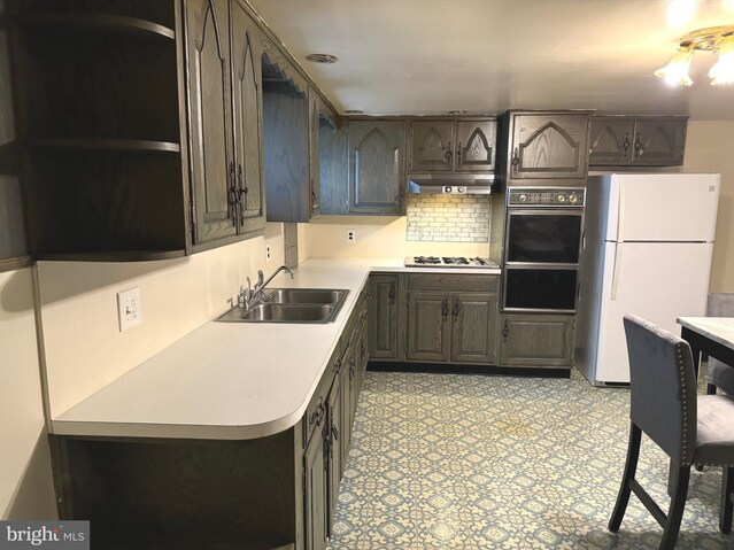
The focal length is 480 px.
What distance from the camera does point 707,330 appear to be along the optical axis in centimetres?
230

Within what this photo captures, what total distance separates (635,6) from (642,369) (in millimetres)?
1393

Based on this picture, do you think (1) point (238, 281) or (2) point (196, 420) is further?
(1) point (238, 281)

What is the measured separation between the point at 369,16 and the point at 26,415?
1.69 metres

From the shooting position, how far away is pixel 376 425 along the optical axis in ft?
10.3

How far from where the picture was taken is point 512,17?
5.93 feet

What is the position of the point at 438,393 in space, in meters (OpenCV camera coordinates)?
(0.55, 0.91, 3.72)

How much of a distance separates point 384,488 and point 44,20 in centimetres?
231

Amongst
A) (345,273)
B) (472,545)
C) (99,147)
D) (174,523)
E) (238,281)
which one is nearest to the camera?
(99,147)

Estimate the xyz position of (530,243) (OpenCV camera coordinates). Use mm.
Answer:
(1309, -249, 3873)

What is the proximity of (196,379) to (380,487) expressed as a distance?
1.36 meters

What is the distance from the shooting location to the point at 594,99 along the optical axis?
326 centimetres

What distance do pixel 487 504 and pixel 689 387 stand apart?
1.09m

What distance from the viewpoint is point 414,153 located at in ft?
13.3

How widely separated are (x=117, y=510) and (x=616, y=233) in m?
3.59

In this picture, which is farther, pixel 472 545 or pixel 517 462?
pixel 517 462

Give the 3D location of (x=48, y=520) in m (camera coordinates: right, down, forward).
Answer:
(-0.80, 0.62, 1.22)

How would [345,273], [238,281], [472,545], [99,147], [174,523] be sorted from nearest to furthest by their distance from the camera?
[99,147], [174,523], [472,545], [238,281], [345,273]

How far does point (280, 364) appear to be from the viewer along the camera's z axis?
1.65 m

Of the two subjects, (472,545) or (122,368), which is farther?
(472,545)

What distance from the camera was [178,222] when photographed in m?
1.28

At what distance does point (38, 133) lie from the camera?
1.17 meters

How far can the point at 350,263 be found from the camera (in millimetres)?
4180
